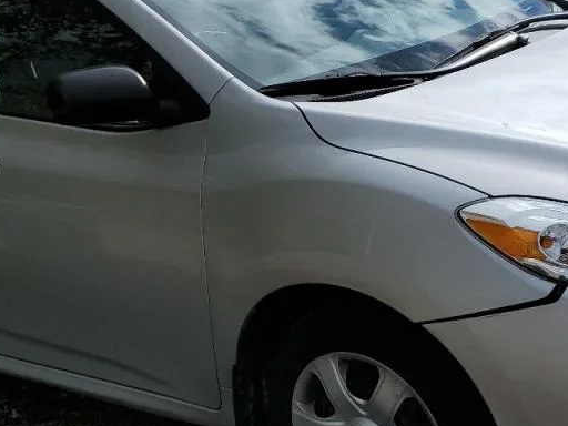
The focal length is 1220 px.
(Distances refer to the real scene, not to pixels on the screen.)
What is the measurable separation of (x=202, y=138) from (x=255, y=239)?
0.36 meters

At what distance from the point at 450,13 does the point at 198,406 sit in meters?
1.52

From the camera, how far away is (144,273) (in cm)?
362

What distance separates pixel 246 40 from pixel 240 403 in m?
1.06

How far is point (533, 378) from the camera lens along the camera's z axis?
2.76 m

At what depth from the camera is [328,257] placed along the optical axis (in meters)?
3.07

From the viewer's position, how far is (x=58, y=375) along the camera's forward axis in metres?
4.10

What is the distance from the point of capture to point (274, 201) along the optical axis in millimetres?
3222

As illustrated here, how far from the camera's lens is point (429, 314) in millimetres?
2875

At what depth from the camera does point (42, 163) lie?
153 inches

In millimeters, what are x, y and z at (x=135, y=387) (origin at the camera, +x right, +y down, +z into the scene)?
(-461, 546, 3830)

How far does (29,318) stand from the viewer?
13.5 feet

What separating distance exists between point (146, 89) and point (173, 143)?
184 mm

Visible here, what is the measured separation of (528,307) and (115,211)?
140 centimetres

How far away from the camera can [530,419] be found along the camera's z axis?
280 cm

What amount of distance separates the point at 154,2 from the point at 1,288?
45.1 inches

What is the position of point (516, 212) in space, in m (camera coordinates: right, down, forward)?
(0.54, 0.00, 2.83)

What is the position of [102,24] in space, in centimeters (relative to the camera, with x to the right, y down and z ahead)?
(-55, -57, 378)
